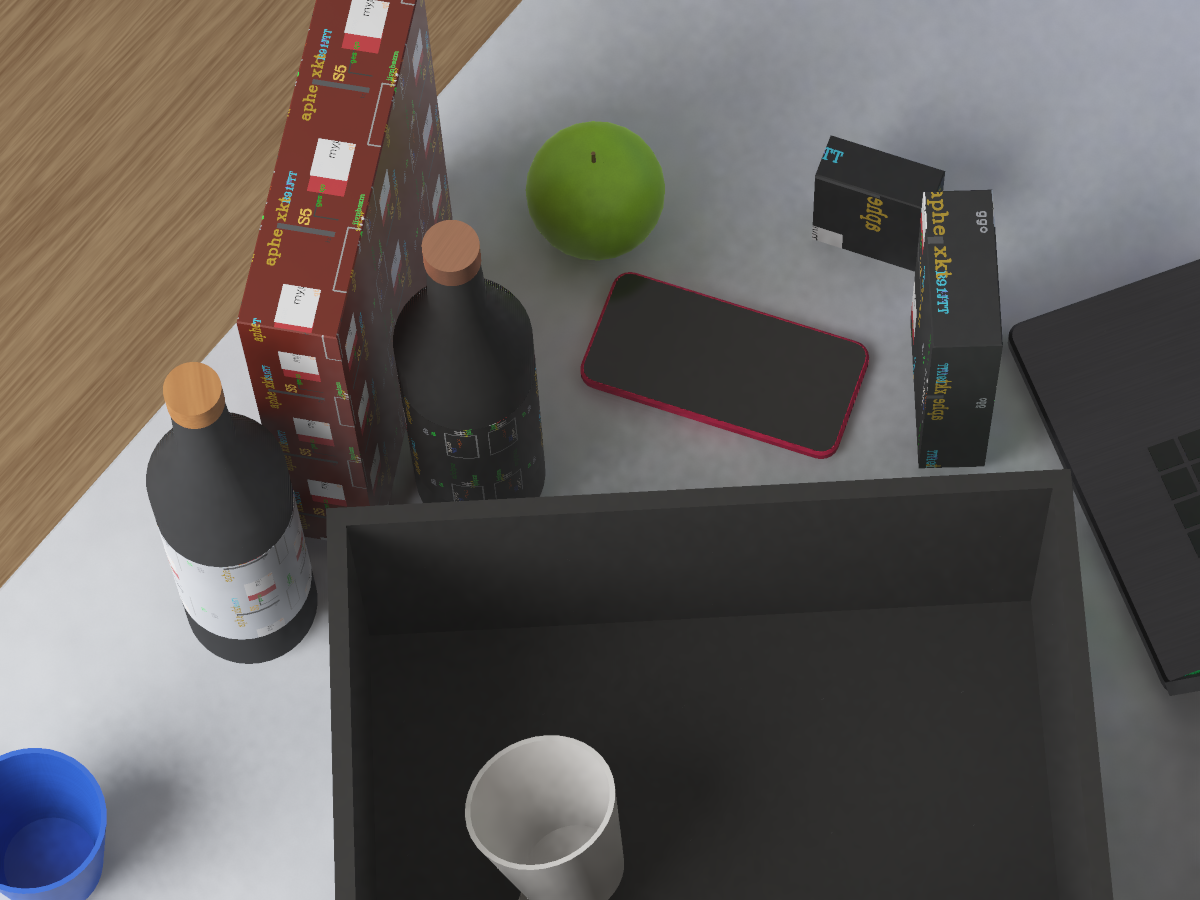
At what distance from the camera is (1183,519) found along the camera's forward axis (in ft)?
7.882

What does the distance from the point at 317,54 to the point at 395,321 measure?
188 mm

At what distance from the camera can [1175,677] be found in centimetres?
236.6

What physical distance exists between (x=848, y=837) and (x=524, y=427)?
0.293m

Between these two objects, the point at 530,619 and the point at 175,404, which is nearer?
the point at 175,404

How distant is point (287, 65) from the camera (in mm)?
3489

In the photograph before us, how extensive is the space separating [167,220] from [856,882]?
128.3 cm

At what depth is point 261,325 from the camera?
2.158 meters

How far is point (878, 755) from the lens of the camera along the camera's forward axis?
92.96 inches

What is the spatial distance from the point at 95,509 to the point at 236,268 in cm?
99.7

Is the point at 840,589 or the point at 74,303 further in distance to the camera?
the point at 74,303

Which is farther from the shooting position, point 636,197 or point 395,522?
point 636,197

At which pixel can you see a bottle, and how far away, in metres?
(468,378), 2.241 metres

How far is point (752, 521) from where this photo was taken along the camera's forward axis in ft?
7.434

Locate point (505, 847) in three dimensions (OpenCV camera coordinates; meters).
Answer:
(-0.052, 0.218, 2.292)

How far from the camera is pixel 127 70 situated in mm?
3491

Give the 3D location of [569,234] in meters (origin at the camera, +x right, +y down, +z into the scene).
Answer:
(-0.018, -0.126, 2.441)

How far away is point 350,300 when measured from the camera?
217.7cm
